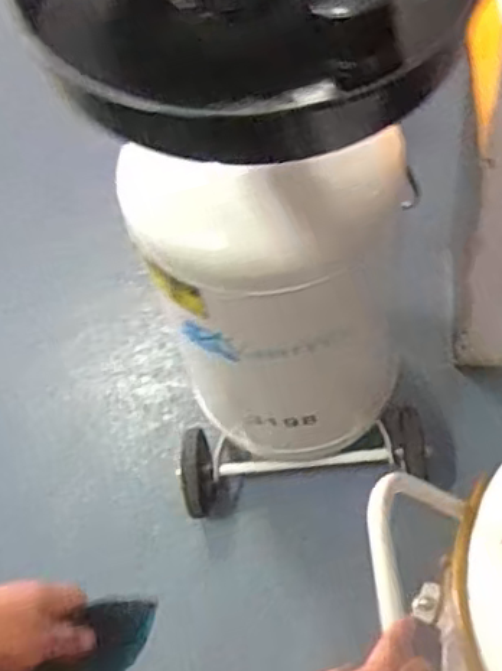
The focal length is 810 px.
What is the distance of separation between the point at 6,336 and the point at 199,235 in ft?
3.530

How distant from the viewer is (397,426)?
4.740 ft

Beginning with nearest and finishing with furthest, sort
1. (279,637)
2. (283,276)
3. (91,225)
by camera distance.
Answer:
(283,276) → (279,637) → (91,225)

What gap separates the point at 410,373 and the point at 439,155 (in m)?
0.489

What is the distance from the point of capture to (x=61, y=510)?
63.76 inches

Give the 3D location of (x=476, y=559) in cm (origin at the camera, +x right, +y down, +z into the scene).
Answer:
(22.5, 21.9, 82.0)

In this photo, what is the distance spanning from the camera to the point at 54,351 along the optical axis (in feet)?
6.117

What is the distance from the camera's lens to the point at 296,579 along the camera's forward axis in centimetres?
145.1

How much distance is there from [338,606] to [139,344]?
67.4cm

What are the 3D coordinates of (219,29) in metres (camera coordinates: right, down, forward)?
(-0.031, -0.306, 0.783)

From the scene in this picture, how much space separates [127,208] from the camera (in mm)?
1030

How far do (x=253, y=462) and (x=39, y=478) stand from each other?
47.2 cm

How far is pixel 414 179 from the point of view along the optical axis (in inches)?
53.28

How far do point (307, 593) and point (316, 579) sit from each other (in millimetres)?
27

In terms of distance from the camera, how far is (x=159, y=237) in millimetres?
1041

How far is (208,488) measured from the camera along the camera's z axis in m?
1.513

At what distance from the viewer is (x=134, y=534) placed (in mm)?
1532

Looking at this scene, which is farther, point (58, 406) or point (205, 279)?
point (58, 406)

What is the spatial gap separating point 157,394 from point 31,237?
771 mm

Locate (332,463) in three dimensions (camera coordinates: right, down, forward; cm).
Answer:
(14.8, 22.4, 147.6)

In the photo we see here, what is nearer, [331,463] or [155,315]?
[331,463]

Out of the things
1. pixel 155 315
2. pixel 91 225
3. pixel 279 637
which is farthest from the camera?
pixel 91 225

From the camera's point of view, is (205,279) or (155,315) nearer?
(205,279)
